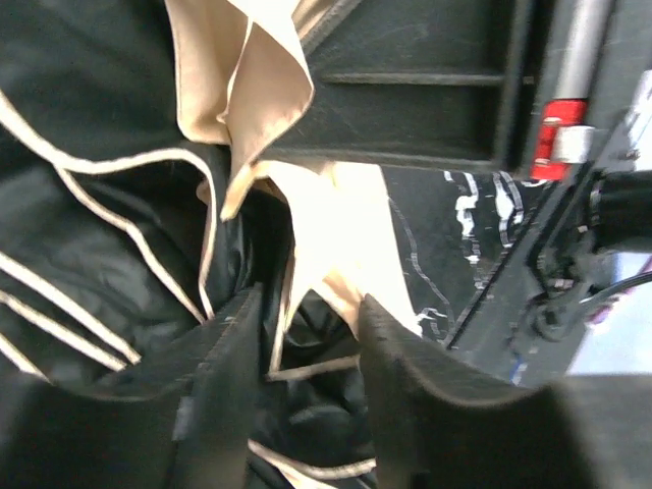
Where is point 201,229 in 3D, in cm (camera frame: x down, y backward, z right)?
(-0.5, -14.0, -4.0)

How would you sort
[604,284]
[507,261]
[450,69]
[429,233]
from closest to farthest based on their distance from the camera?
[450,69], [429,233], [507,261], [604,284]

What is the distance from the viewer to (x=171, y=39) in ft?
0.438

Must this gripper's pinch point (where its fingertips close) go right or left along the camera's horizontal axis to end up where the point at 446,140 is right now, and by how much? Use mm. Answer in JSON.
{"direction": "right", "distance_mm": 40}

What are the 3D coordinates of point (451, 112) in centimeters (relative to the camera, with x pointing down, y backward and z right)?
(-3.6, -12.1, 3.4)

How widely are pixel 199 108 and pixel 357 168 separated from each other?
0.064m

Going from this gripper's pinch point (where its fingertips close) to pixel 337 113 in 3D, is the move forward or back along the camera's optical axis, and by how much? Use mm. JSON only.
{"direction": "back", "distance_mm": 21}

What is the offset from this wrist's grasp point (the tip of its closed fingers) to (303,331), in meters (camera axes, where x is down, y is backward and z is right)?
(0.013, -0.014, -0.002)

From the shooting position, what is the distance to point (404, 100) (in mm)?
123

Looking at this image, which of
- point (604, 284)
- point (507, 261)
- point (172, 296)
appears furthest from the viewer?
point (604, 284)

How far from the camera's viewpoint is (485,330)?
26.8cm

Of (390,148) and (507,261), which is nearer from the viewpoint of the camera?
(390,148)

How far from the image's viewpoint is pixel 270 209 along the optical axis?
0.151m

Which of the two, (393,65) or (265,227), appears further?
(265,227)

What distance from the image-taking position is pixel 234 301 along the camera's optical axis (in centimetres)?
13.4

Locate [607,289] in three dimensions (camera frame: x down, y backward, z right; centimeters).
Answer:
(3.8, -37.3, 23.7)

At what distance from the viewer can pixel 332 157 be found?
132 mm

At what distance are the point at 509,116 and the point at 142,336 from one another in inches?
4.84

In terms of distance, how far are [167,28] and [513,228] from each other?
0.760ft

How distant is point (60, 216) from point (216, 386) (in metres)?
0.074

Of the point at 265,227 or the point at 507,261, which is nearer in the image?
the point at 265,227

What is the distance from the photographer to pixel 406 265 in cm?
21.6

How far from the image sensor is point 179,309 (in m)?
0.142

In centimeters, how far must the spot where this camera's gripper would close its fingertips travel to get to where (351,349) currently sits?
2.7

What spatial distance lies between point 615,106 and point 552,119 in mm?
13

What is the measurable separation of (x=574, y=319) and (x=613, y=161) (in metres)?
0.142

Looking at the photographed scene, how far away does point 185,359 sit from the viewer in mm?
87
